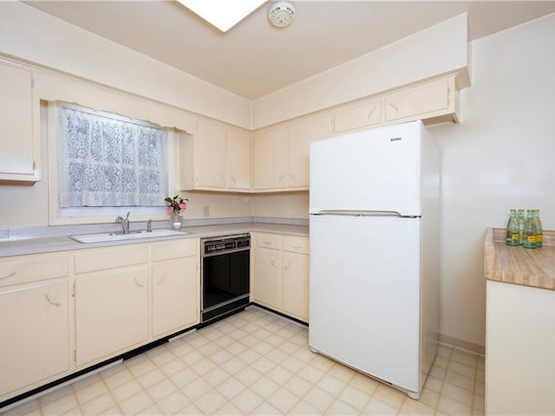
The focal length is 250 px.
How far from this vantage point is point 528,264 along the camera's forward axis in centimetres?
128

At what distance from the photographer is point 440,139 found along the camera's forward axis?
2.15 meters

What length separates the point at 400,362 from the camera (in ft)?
5.14

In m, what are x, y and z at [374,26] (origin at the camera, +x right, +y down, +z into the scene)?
(0.68, -1.29, 1.82)

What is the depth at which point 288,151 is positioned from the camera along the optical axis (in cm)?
276

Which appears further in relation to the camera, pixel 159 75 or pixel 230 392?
pixel 159 75

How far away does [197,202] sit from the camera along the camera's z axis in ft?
9.42

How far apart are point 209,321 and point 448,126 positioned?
269cm

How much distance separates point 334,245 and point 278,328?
1.10 meters

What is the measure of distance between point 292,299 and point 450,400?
4.17 ft

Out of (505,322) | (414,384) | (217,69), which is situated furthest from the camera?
(217,69)

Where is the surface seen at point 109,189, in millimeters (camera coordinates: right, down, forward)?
(-1501, -161, 2168)

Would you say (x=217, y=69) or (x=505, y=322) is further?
(x=217, y=69)

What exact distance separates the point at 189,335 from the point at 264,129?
2316mm

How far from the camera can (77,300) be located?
155cm

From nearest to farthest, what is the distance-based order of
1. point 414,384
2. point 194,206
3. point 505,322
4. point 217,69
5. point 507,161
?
point 505,322, point 414,384, point 507,161, point 217,69, point 194,206

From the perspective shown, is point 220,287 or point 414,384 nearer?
point 414,384

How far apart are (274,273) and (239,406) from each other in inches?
47.9

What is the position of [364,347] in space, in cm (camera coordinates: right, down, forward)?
(57, 92, 170)

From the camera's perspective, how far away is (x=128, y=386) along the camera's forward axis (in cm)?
157

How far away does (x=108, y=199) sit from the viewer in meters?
2.16

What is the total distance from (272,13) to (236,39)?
0.40 metres

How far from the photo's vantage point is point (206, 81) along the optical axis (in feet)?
8.44
